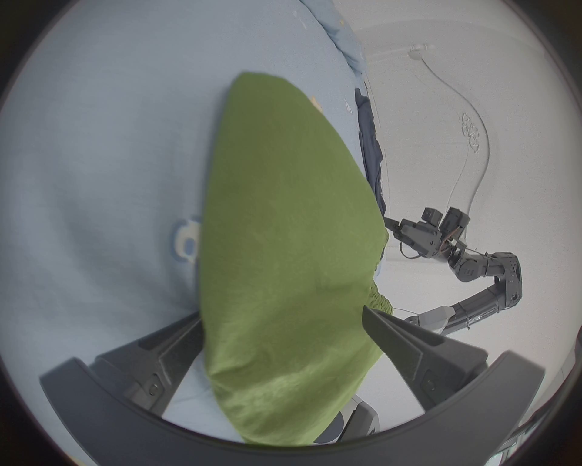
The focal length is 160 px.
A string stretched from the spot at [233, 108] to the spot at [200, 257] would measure 9 cm.
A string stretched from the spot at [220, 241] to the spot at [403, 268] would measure 91 cm.
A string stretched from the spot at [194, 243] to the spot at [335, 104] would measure 32 cm.
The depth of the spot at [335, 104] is 23 cm.
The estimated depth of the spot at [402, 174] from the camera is 68 cm.
